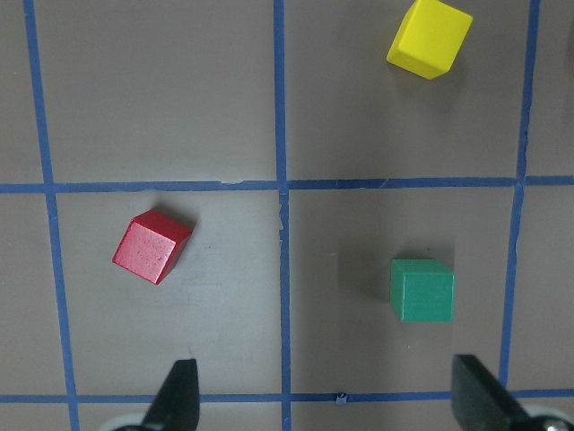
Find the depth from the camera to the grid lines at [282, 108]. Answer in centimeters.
41.1
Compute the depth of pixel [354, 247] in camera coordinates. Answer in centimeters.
43.5
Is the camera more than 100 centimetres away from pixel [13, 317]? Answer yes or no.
No
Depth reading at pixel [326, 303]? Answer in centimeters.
44.5
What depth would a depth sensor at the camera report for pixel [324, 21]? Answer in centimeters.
39.8
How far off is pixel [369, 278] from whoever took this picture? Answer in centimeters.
44.1
